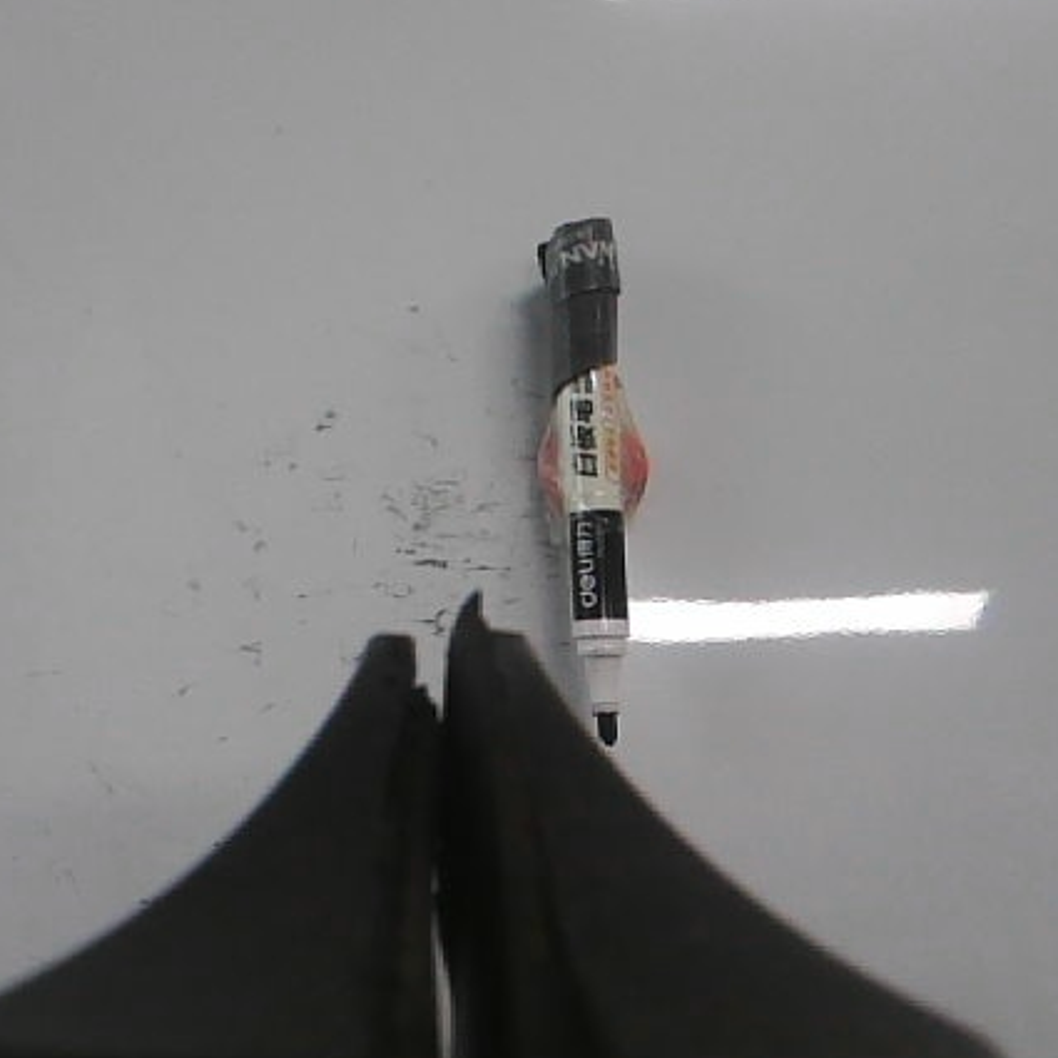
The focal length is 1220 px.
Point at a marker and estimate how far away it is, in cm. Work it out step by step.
Location: (591, 454)
Edges: (592, 220), (592, 713)
Apparent span = 713 - 220 = 493 px
True span ≈ 12.9 cm
Depth = focal length * true span / apparent span = 1220 * 12.9 / 493 = 31.9 cm
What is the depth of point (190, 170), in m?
0.361
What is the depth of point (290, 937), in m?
0.067
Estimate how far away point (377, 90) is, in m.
0.365
